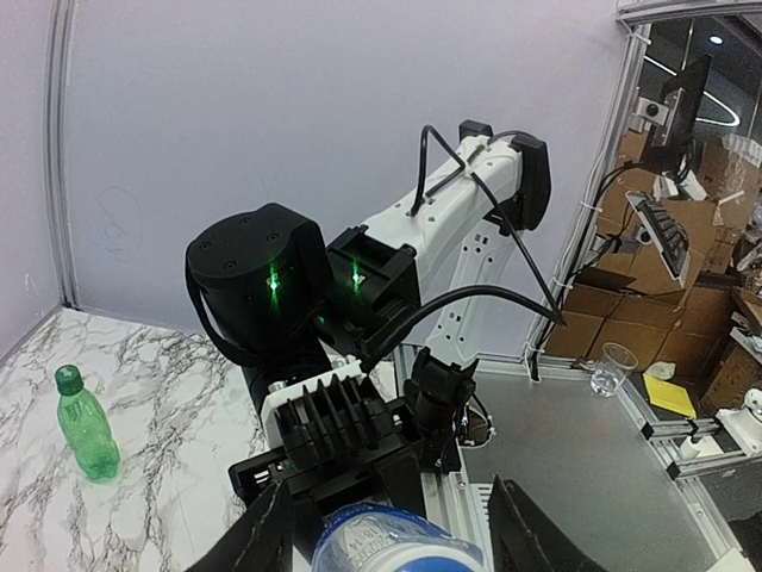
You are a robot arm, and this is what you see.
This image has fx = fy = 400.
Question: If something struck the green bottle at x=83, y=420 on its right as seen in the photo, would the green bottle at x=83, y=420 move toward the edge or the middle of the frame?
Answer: The edge.

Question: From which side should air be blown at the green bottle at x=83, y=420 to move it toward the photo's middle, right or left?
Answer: Left.

